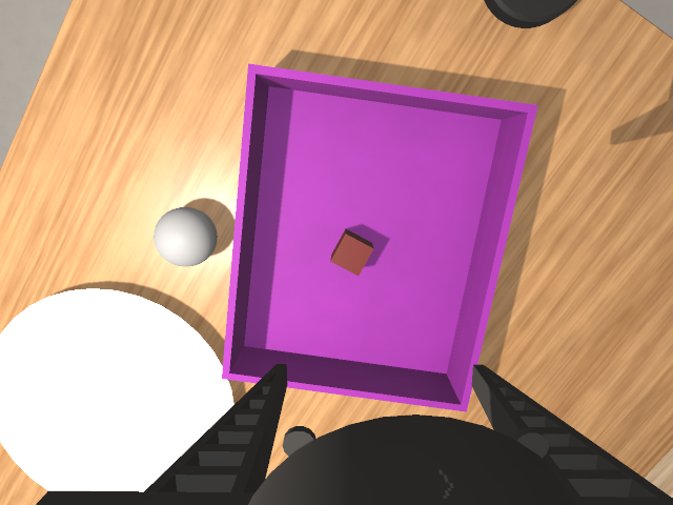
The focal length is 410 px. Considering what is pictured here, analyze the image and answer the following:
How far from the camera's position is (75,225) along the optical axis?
0.421 metres

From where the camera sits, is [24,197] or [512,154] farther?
[24,197]

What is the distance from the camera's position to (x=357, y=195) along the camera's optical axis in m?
0.405

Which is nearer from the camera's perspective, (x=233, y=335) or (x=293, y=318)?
(x=233, y=335)

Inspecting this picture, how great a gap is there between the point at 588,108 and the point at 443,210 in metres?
0.162

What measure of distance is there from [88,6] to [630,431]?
70.2 cm

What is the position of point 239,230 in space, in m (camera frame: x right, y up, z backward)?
(-0.084, 0.019, -0.356)

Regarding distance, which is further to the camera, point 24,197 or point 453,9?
point 24,197

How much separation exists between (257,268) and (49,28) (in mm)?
1318

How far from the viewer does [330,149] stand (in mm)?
396

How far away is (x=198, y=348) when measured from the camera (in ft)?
1.404

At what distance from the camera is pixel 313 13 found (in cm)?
37.3

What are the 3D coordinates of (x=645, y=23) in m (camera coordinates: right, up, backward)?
(0.277, 0.205, -0.370)

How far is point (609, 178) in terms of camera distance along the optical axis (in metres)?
0.400

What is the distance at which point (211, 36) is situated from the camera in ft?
1.244

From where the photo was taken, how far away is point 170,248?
366 mm

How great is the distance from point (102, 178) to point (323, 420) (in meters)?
0.345

